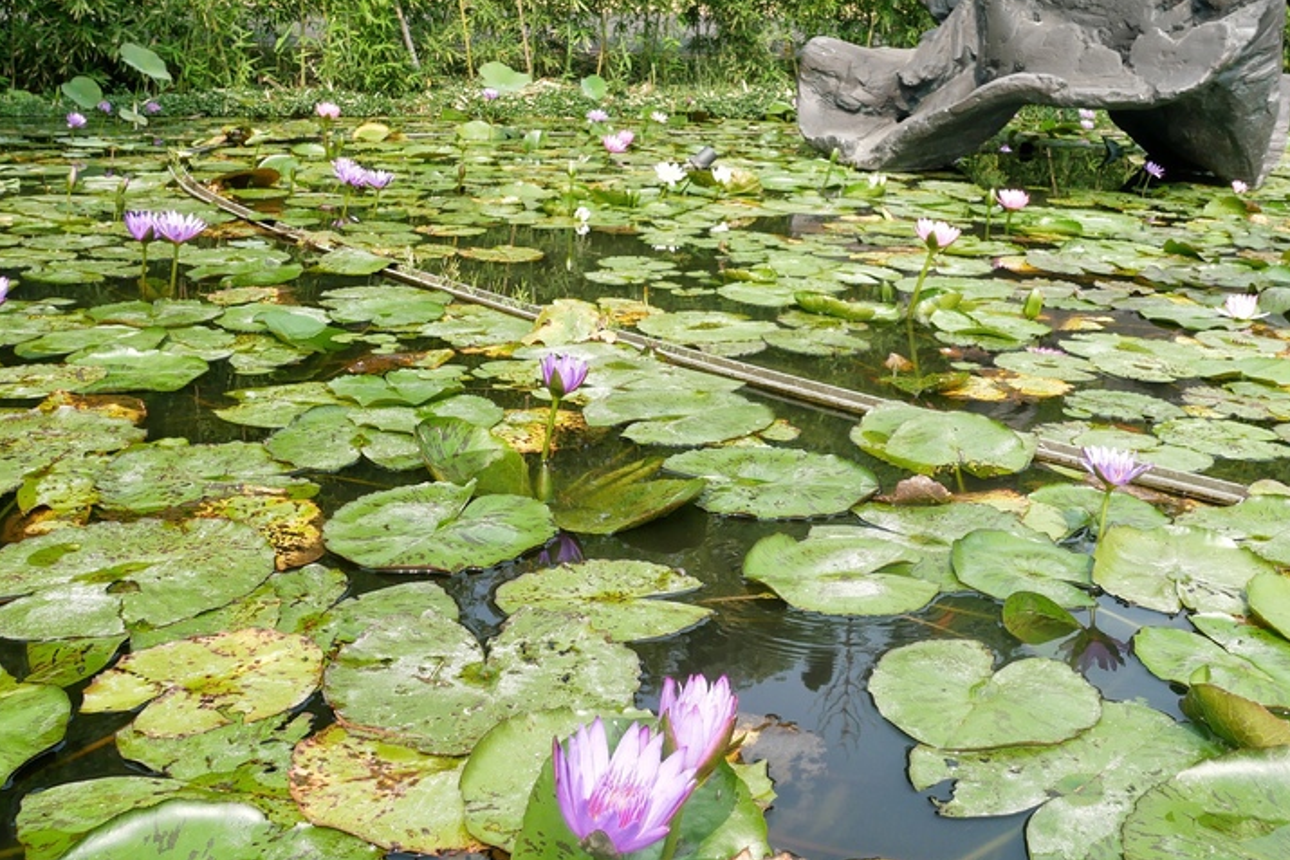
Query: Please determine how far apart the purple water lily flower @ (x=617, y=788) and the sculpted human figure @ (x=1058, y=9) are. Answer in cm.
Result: about 448.5 cm
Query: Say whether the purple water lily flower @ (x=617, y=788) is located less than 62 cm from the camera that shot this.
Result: nope
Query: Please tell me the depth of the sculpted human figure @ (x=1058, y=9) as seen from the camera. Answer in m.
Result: about 4.922 m
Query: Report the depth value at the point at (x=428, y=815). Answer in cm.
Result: about 118.7 cm
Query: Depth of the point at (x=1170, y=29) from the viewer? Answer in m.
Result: about 4.520 m
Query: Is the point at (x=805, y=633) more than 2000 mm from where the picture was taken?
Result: nope
